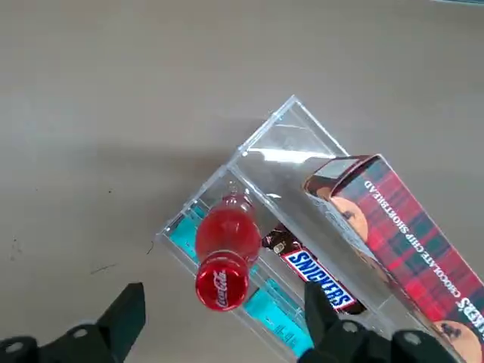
Counting only the direction the gripper points, the red bottle located at column 229, row 240 is ahead of the jaw tips by 3.6 cm.
In the end effector frame, the vertical misalignment between the approach axis and the red bottle located at column 229, row 240 is 1.4 cm up.
